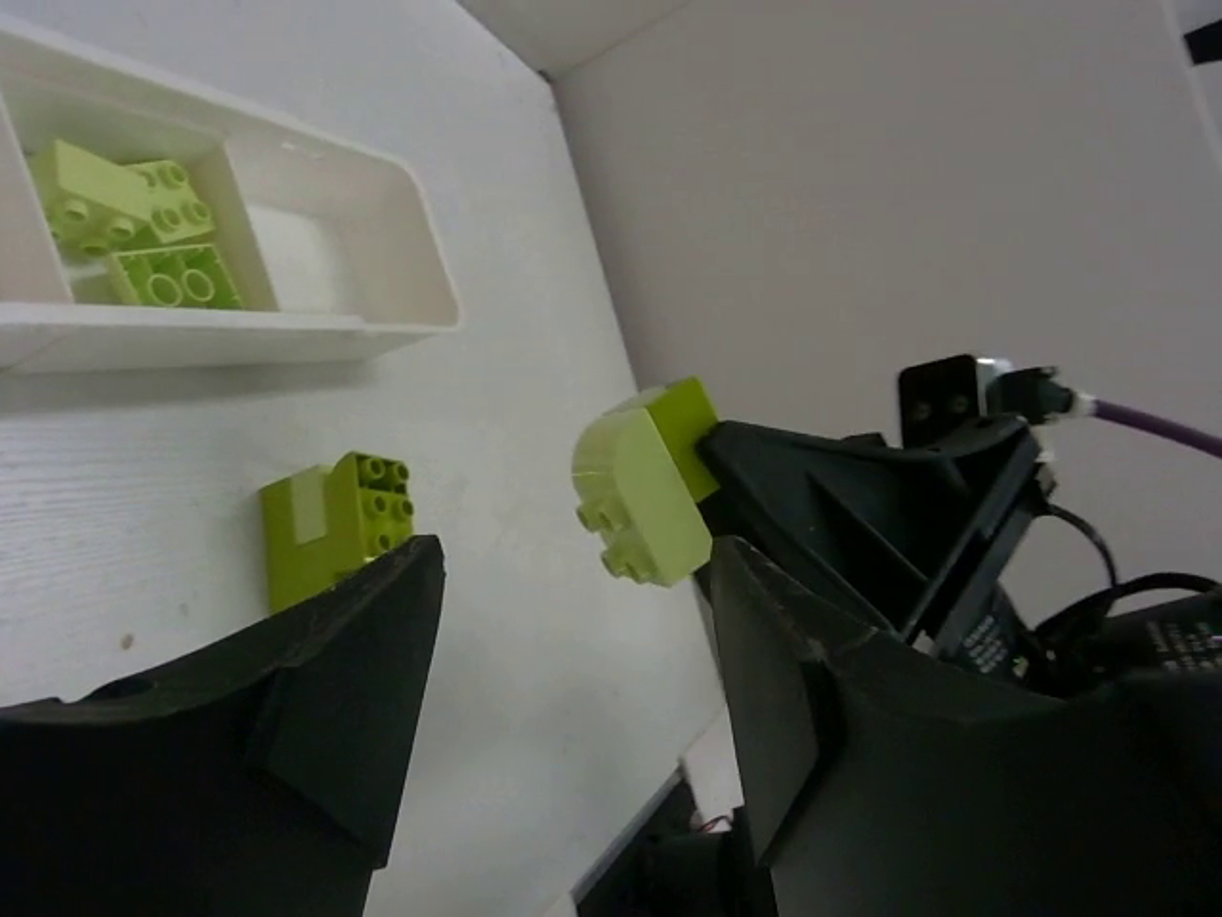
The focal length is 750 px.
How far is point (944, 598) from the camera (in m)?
0.230
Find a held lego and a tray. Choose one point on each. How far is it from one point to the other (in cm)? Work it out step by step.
Held lego: at (644, 484), depth ≈ 20.1 cm
Tray: at (285, 337), depth ≈ 29.9 cm
Offset in the image plane ≈ 15.2 cm
Depth offset = 29.9 - 20.1 = 9.8 cm
Straight-line distance = √(offset in the image plane² + depth offset²) = √(15.2² + 9.8²) = 18.1 cm
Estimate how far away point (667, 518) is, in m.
0.204
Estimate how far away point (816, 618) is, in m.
0.100
